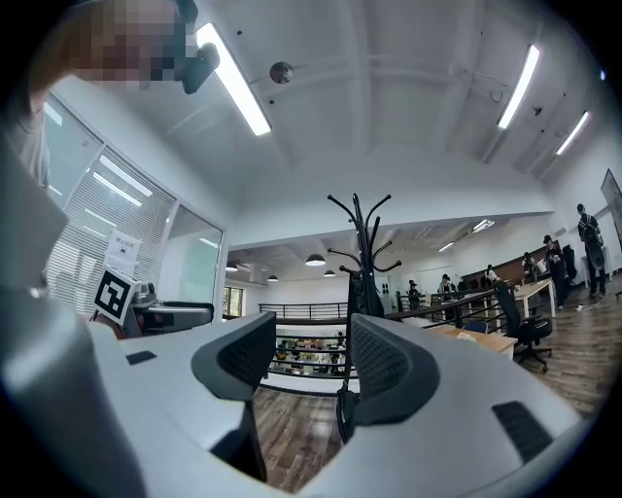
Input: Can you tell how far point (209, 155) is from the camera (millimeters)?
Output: 1904 millimeters
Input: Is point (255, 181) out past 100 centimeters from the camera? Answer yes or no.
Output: Yes
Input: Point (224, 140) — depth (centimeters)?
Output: 183.5 centimeters
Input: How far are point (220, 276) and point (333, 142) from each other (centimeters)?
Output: 286.9 centimeters
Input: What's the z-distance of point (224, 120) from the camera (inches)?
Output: 60.6 inches
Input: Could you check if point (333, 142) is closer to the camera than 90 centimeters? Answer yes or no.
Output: No
